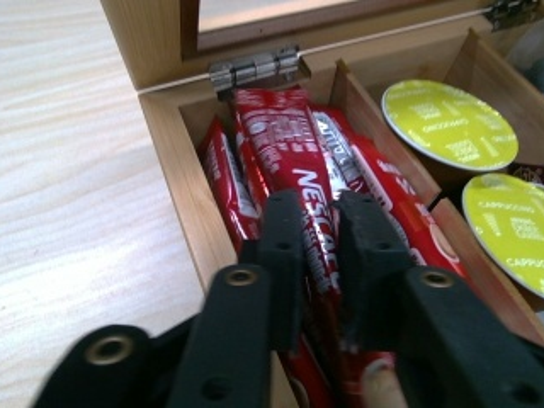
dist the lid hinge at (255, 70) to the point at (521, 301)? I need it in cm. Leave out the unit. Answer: 11.6
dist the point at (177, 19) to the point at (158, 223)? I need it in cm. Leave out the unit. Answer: 11.7
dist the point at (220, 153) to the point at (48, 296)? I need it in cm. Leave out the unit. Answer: 11.1
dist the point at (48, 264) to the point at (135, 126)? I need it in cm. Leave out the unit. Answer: 9.3
